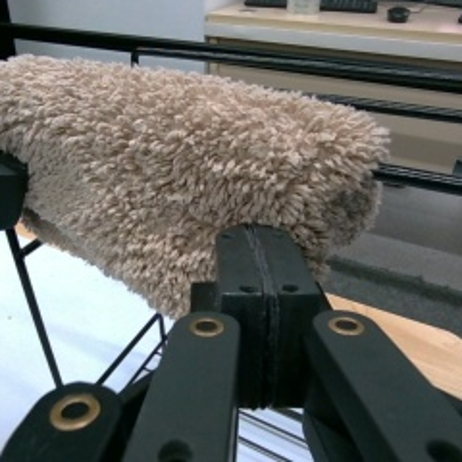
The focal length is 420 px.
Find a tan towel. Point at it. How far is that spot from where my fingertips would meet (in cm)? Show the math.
Where the fingertips would meet: at (246, 255), depth ≈ 11.2 cm
Tan towel: at (170, 154), depth ≈ 12.6 cm
Ahead = object depth - fingertip depth = 12.6 - 11.2 = 1.4 cm
Right of the fingertips ≈ -2.2 cm
Down from the fingertips ≈ -2.9 cm
Total distance = √(ahead² + right² + down²) = √(1.4² + (-2.2)² + (-2.9)²) = 3.9 cm
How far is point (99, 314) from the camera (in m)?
0.423
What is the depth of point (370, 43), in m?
1.126
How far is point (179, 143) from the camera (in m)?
0.125
